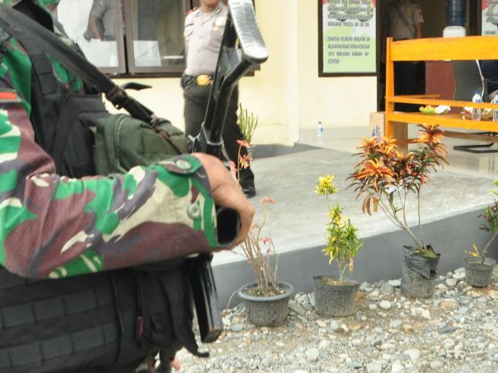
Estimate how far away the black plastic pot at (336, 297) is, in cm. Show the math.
Opposite edges: (313, 290), (358, 290)
Physical size ≈ 24.4 cm
Size in the image = 358 - 313 = 45 px
Focal length ≈ 720 px
Depth = focal length · physical size / size in the image = 720 · 24.4 / 45 = 390.4 cm
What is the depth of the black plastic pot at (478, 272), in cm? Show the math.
Opposite edges: (478, 256), (478, 288)
Physical size ≈ 19.0 cm
Size in the image = 288 - 256 = 32 px
Depth = focal length · physical size / size in the image = 720 · 19.0 / 32 = 427.5 cm
